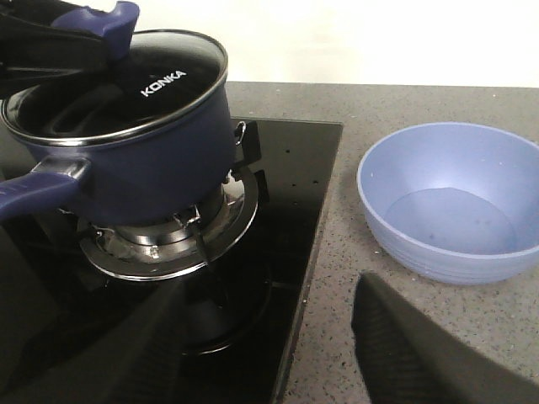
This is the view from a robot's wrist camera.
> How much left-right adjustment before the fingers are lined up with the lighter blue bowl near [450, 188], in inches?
Close to 6.4 in right.
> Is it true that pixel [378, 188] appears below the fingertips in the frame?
No.
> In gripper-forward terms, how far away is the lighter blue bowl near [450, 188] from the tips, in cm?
25.0 cm along the approach axis.
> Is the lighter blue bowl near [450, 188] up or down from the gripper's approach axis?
It's down.
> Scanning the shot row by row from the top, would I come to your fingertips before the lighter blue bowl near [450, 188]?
No.
